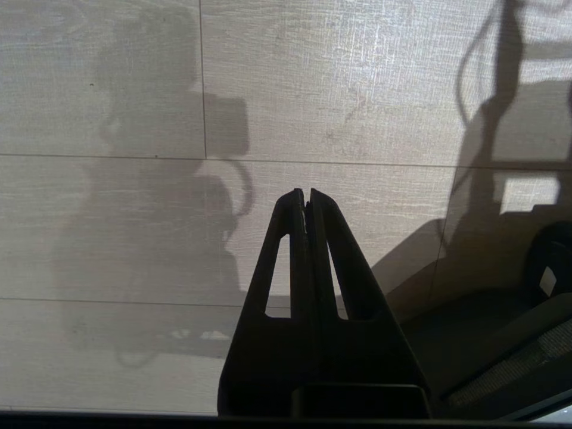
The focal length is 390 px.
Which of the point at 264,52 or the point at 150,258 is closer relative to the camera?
the point at 264,52

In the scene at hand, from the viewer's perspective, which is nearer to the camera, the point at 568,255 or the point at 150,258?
the point at 568,255

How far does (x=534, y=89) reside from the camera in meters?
0.411

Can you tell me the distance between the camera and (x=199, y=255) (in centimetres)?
47.9

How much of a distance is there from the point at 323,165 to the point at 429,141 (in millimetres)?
119

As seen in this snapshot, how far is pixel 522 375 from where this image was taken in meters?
0.284

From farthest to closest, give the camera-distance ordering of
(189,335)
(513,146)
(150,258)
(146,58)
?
(189,335)
(150,258)
(513,146)
(146,58)

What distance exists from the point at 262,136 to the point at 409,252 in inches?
9.03

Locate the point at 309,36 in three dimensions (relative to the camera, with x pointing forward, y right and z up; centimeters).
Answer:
(38.6, 2.3, 17.8)

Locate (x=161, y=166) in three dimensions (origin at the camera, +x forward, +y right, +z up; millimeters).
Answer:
(434, -141, 55)

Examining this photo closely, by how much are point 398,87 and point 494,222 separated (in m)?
0.203

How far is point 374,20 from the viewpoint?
1.255ft

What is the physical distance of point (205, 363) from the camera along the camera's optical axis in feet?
1.796

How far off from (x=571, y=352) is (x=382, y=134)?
25.7 cm

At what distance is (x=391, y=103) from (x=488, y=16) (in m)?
0.118

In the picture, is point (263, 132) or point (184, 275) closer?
point (263, 132)

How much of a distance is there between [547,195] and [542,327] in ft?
0.717

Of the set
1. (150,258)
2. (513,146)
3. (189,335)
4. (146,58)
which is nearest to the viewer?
(146,58)

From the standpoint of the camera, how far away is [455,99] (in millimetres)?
414

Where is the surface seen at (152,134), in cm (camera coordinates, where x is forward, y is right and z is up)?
(42.1, -14.6, 8.8)

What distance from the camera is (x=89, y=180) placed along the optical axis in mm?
439

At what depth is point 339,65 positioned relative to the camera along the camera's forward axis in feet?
1.305

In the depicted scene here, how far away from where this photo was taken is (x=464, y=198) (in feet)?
1.502
